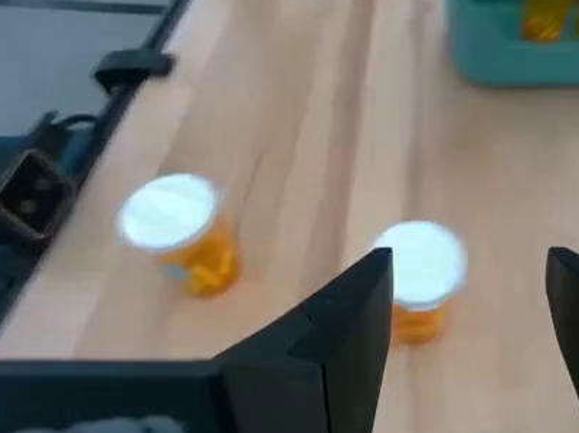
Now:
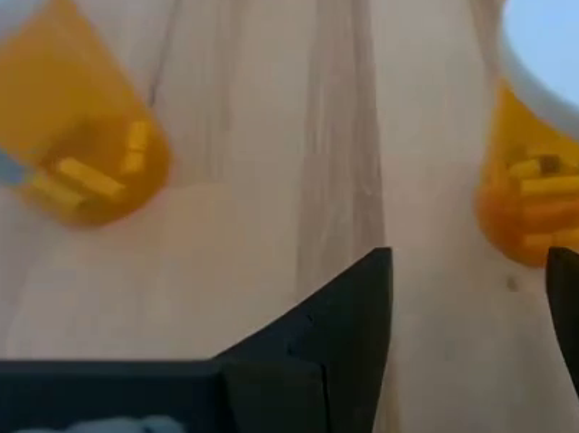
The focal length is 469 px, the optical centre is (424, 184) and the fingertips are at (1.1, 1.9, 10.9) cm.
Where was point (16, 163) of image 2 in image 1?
[182, 270]
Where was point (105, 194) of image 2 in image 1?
[210, 283]
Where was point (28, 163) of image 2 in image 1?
[182, 267]
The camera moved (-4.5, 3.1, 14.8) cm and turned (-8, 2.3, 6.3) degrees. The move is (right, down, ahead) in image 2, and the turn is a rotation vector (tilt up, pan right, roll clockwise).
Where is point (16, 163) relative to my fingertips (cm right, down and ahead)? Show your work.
Same point in image 1: (182, 270)
Lens distortion: small
Without the rotation = (182, 270) rotated by (8, -2.3, -6.3) degrees = (170, 232)
Parallax in x = 170 - 16 = 154 px
Pixels from centre = 170 - 424 = -254 px
Depth = (focal length * move right - pixels from centre * move ahead) / parallax = (469 * (-4.5) - (-254) * 14.8) / 154 = (-2110.5 - (-3759.2)) / 154 = 1648.7 / 154 = 10.7 cm
Right of the camera = (x - centre x) * depth / focal length = (16 - 424) * 10.7 / 469 = -9.3 cm
Down from the camera = (y - centre y) * depth / focal length = (163 - 184) * 10.7 / 469 = -0.5 cm
Offset = (right, down, depth) - fingertips = (-9.3, -0.5, 10.7) - (1.1, 1.9, 10.9) = (-10.4, -2.4, -0.2) cm
Between the fingers? no
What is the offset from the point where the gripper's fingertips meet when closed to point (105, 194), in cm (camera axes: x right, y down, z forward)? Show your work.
Same point in image 1: (210, 283)
Lens distortion: small
Without the rotation = (210, 283) rotated by (8, -2.3, -6.3) degrees = (201, 241)
Parallax in x = 201 - 105 = 96 px
Pixels from centre = 201 - 424 = -223 px
Depth = (focal length * move right - pixels from centre * move ahead) / parallax = (469 * (-4.5) - (-223) * 14.8) / 96 = (-2110.5 - (-3300.4)) / 96 = 1189.9 / 96 = 12.4 cm
Right of the camera = (x - centre x) * depth / focal length = (105 - 424) * 12.4 / 469 = -8.4 cm
Down from the camera = (y - centre y) * depth / focal length = (194 - 184) * 12.4 / 469 = 0.3 cm
Offset = (right, down, depth) - fingertips = (-8.4, 0.3, 12.4) - (1.1, 1.9, 10.9) = (-9.5, -1.6, 1.5) cm
Between the fingers? no
